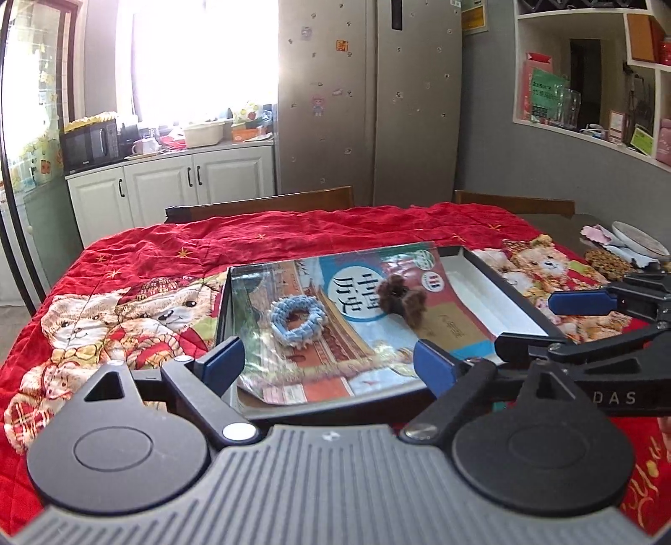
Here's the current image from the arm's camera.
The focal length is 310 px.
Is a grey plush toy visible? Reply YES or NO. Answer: NO
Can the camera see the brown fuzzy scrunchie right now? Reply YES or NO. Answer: YES
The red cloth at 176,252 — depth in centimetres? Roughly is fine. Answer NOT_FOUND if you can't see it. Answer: Approximately 46 centimetres.
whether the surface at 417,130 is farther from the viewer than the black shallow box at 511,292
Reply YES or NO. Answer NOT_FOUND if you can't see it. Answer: YES
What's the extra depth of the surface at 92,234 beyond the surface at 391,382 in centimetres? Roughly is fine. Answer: It's 131 centimetres farther away.
